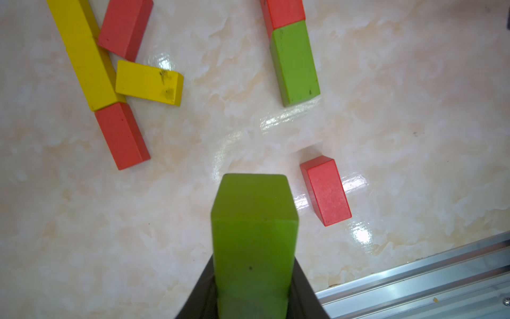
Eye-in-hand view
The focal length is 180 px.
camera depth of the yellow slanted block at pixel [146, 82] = 0.175m
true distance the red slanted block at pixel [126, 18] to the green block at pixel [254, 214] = 0.214m
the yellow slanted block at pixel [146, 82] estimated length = 0.063m
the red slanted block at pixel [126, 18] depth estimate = 0.169m
